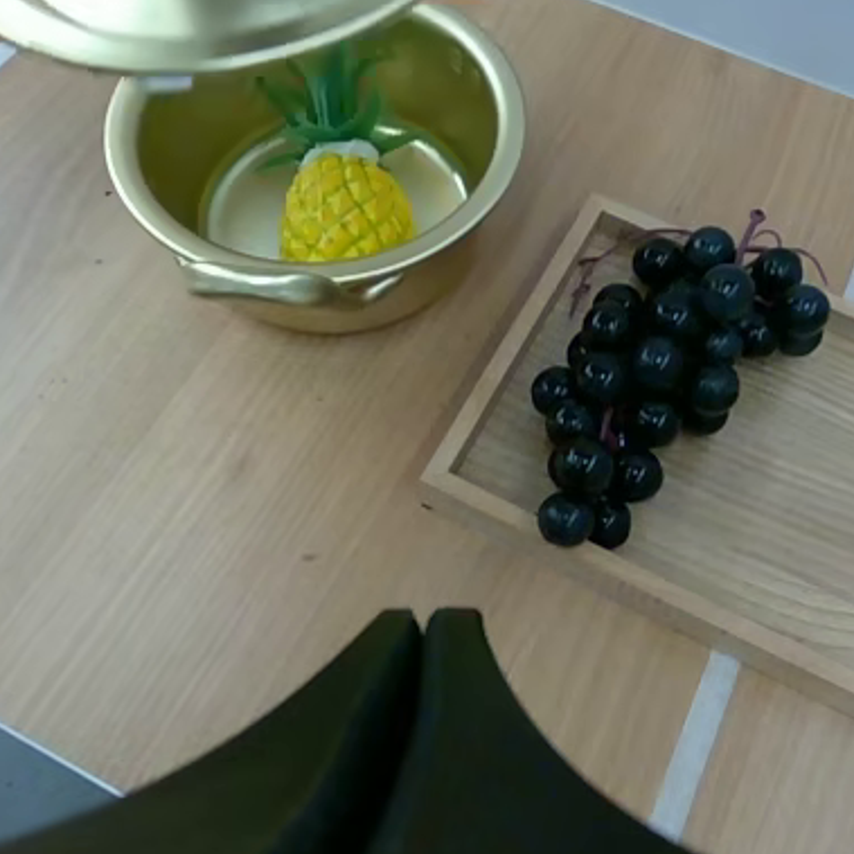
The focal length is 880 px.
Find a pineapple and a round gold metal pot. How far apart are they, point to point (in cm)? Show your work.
Pineapple: pixel (348, 210), depth ≈ 34.7 cm
Round gold metal pot: pixel (188, 152), depth ≈ 38.7 cm
Gap across the image ≈ 8.7 cm
Depth gap = 38.7 − 34.7 = 4.0 cm
Straight-line distance = √(gap across the image² + depth gap²) = √(8.7² + 4.0²) = 9.6 cm
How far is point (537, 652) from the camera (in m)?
0.328
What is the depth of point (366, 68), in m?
0.406
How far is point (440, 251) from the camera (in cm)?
32.6
